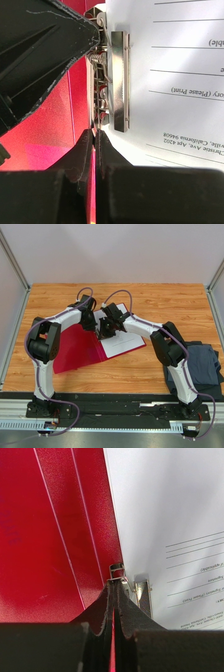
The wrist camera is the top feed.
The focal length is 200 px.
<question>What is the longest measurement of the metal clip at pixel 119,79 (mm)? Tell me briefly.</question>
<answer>End to end, the metal clip at pixel 119,79 spans about 70 millimetres.</answer>
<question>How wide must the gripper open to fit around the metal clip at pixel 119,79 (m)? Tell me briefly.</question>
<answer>The real width of the metal clip at pixel 119,79 is roughly 0.011 metres.</answer>
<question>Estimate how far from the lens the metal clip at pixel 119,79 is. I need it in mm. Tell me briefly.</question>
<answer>From the lens, the metal clip at pixel 119,79 is about 136 millimetres away.</answer>
